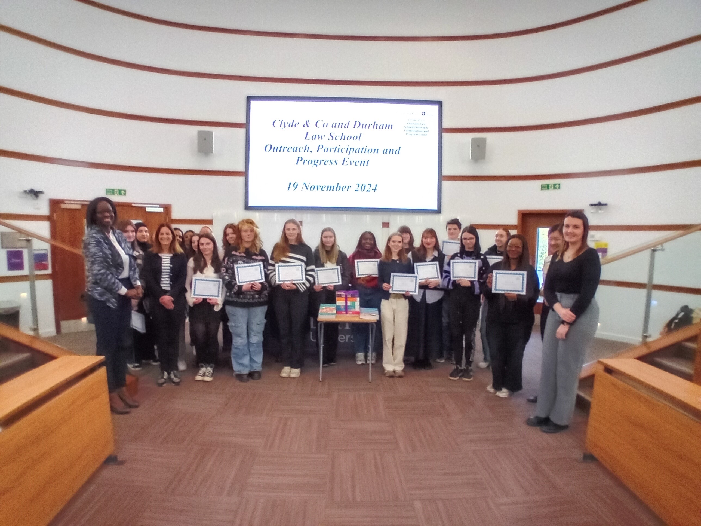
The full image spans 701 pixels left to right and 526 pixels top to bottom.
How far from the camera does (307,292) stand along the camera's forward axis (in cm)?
363

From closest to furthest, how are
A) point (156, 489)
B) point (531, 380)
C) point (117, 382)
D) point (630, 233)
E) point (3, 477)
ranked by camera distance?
point (3, 477), point (156, 489), point (117, 382), point (531, 380), point (630, 233)

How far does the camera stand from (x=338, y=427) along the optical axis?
8.90ft

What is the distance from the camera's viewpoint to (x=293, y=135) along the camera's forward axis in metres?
5.82

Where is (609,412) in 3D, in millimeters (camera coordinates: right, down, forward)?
(1556, 895, 2178)

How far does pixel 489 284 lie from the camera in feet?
10.7

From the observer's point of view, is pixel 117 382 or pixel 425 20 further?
pixel 425 20

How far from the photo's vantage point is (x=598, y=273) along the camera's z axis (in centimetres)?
242

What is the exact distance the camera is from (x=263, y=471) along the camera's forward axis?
2.20 m

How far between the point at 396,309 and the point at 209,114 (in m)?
4.59

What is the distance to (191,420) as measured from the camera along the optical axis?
9.18 ft

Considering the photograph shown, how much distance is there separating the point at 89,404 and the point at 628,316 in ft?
14.4

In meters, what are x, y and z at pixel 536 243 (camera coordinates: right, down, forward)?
(3.10, -0.32, 6.05)

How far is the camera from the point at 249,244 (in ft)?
11.4

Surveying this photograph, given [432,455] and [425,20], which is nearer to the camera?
[432,455]

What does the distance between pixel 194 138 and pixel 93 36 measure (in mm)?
1909

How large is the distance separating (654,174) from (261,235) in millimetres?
5650

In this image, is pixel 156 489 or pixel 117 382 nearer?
pixel 156 489

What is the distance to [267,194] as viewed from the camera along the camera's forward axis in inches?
233

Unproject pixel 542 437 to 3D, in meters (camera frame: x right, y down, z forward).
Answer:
(1.39, 1.26, 2.63)

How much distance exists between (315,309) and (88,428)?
228 centimetres

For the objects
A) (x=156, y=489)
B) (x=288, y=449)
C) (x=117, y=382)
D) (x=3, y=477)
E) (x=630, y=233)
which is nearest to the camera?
(x=3, y=477)

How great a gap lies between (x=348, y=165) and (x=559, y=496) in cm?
497
